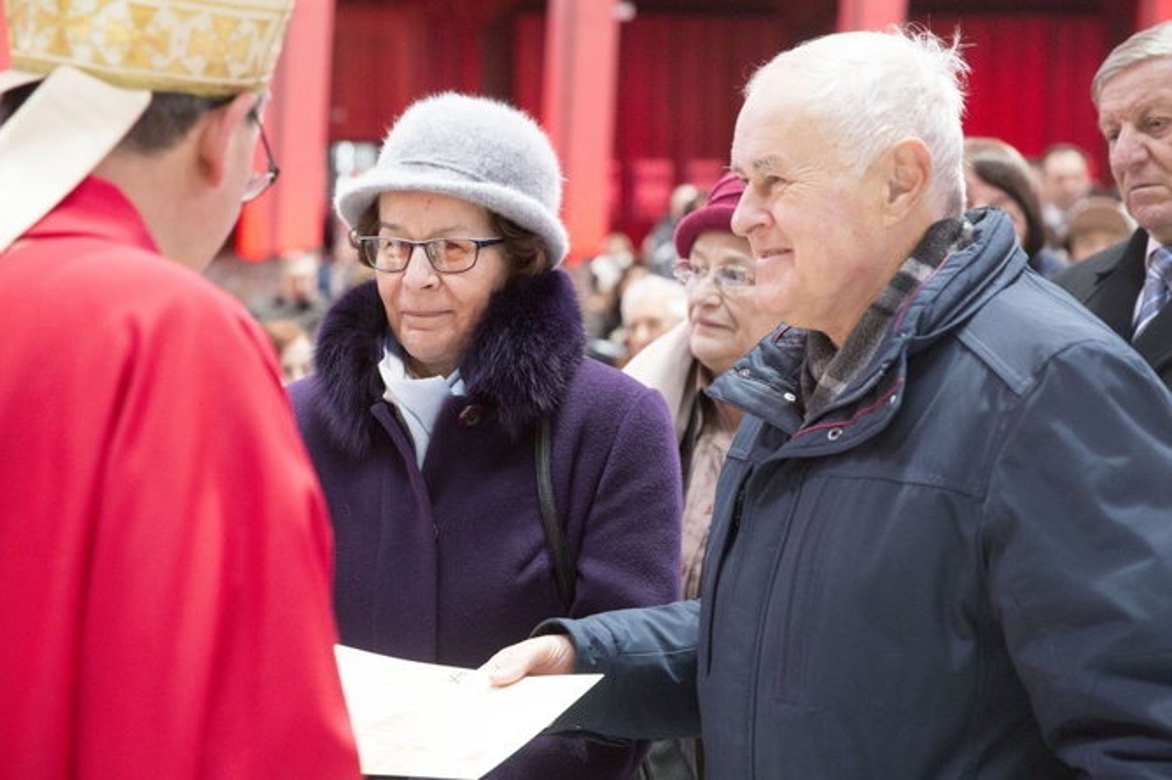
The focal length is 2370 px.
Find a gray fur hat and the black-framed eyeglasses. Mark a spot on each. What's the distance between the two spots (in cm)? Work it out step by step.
Gray fur hat: pixel (467, 165), depth ≈ 219.0 cm
Black-framed eyeglasses: pixel (432, 250), depth ≈ 221.0 cm
Gap across the image ≈ 8.5 cm
Depth gap = 221.0 - 219.0 = 2.0 cm
Straight-line distance = sqrt(gap across the image^2 + depth gap^2) = sqrt(8.5^2 + 2.0^2) = 8.7 cm
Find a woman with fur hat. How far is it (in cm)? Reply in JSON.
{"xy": [480, 418], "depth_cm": 216.1}
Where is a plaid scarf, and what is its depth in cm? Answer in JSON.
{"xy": [875, 319], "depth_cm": 182.3}
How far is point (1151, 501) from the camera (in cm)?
166.0
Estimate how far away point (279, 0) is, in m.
1.55
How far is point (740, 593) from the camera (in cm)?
182.4
